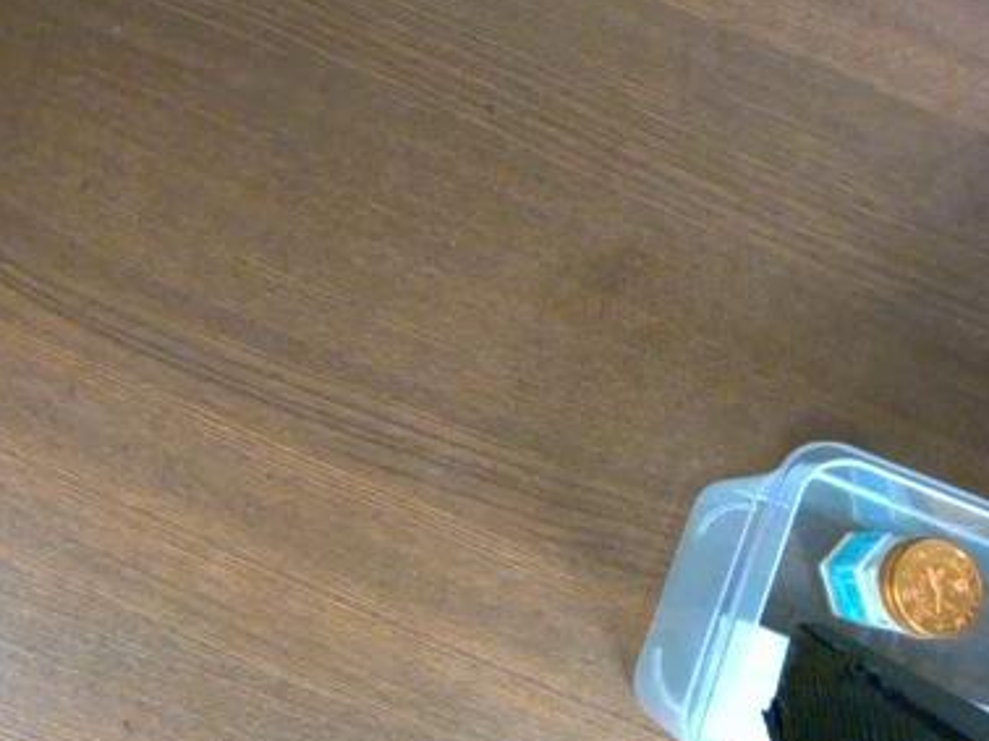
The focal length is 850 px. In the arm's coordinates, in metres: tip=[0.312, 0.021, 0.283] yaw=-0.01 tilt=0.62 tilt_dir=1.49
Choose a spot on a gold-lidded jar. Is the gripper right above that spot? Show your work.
Gold-lidded jar: at (932, 577)
Going straight down, the gripper lands at: (342, 552)
Offset right in the picture ≈ 0.238 m
Offset up in the picture ≈ -0.007 m
Picture right, in the arm's axes = (cos(yaw), sin(yaw)) = (cos(-0.01), sin(-0.01)) = (1.000, -0.010)
Picture up, in the arm's axes = (-sin(yaw), cos(yaw)) = (0.010, 1.000)
Move = offset right × picture right + offset up × picture up = 0.238 × (1.000, -0.010) + (-0.007) × (0.010, 1.000) = (0.238, -0.009) m
New position = tip + move = (0.312, 0.021) + (0.238, -0.009) = (0.550, 0.012) m
Length of the move = √(0.238² + (-0.009)²) = 0.238 m
Lined up (within 0.02 m)? 0.238 ≥ 0.02, so no
